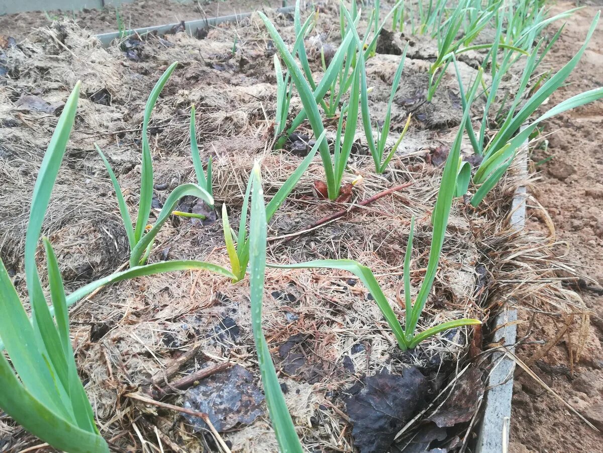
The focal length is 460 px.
Is the green seedling at (431, 265)'s width bigger than 30cm?
Options: Yes | No
No

Along whichever side is longest, how long is the young garlic shoot at (141, 228)?
Options: 18cm | 60cm | 33cm
18cm

Which of the two, the blade of green leaf at (34, 231) or the young garlic shoot at (141, 228), is further from the camera?
Options: the young garlic shoot | the blade of green leaf
the young garlic shoot

What is the longest measurement of the curved green leaf at (148, 158)?
Options: 34cm | 4cm | 8cm | 16cm
16cm

